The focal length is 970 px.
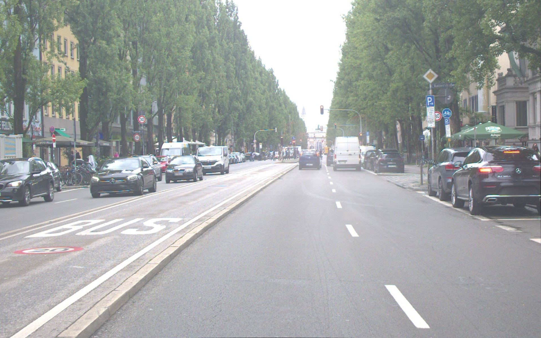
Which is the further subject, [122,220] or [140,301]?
[122,220]

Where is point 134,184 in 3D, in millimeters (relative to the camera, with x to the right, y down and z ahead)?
(-4855, 684, 35037)

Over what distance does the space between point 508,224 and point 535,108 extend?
52776mm

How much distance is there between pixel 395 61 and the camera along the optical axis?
255 ft

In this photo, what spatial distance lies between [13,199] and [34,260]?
1838cm

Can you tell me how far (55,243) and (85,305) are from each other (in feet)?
21.1

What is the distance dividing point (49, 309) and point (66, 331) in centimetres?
111

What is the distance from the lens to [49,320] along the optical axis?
324 inches

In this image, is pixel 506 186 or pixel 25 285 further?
pixel 506 186

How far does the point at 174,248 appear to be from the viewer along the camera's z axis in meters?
14.2

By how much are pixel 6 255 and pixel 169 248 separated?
2326 millimetres

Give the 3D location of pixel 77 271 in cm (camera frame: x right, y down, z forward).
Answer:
(-231, 126, 1164)

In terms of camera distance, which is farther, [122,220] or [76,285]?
[122,220]

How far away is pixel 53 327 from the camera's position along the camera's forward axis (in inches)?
309

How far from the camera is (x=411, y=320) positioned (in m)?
8.71

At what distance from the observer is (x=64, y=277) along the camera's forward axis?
1088cm

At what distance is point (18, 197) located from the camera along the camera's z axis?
100.0 feet

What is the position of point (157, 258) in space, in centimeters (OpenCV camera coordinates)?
(-148, 122, 1280)

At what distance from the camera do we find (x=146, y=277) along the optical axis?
1094 cm

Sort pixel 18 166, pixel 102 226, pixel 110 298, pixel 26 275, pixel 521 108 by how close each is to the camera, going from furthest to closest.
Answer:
1. pixel 521 108
2. pixel 18 166
3. pixel 102 226
4. pixel 26 275
5. pixel 110 298

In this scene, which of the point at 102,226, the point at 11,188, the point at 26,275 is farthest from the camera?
the point at 11,188

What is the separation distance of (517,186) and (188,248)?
9.63 m

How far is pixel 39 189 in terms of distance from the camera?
31.3 meters
